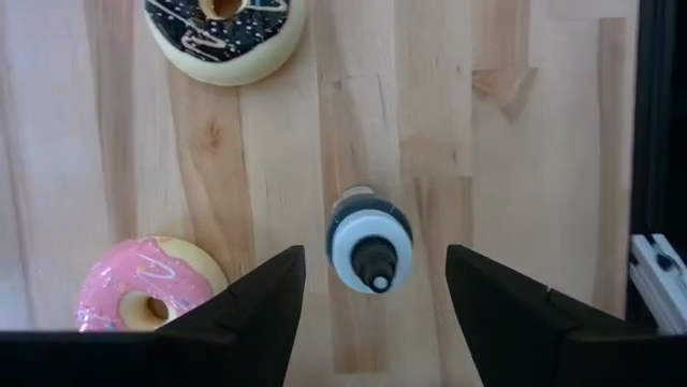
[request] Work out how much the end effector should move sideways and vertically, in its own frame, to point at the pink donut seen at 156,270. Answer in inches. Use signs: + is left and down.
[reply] (4.4, 1.8)
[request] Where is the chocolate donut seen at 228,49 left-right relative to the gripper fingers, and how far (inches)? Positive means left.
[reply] 2.7
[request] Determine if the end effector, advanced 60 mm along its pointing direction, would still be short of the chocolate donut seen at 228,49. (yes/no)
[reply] Yes
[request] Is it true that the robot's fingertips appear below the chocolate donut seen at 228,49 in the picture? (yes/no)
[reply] Yes
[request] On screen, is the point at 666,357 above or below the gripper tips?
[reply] Below
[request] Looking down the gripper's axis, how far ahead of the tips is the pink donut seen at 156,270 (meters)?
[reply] 0.063
